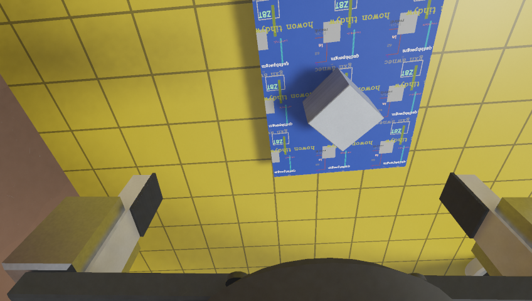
Operator: Lateral offset, tool tip to the book at column 363, row 53? Answer in cm.
Robot: right by 6.4
Operator: How far off is the point at column 19, row 21 from the fingertips in each gripper direction? Answer in cm.
Robot: left by 23.1, up by 3.9 and forward by 17.2
Operator: Checking: how far is the book at column 363, row 53 from my camera right now? Answer in cm.
Robot: 22.0
Operator: please estimate depth for the block at column 340, row 110
Answer in cm.
Robot: 20.4
Operator: If the end effector should aim straight at the point at column 273, row 56, what in-plane move is needed? Answer in cm.
Robot: left by 1.0 and up by 1.5
